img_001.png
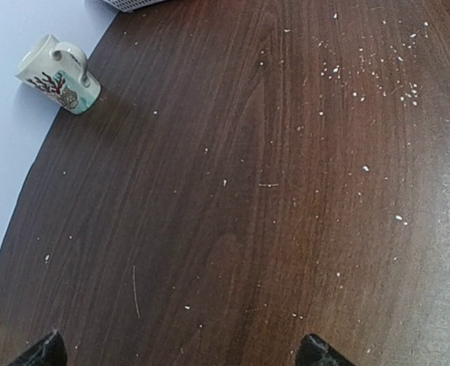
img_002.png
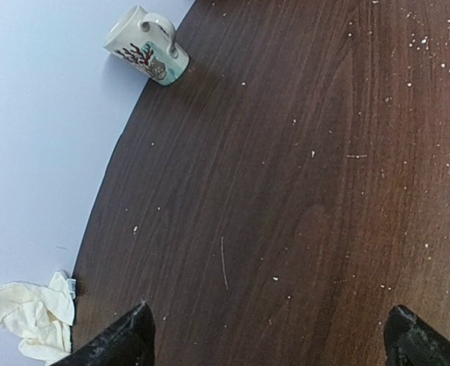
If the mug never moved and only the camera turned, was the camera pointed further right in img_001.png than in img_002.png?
yes
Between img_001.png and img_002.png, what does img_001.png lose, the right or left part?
left
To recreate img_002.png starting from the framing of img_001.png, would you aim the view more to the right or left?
left
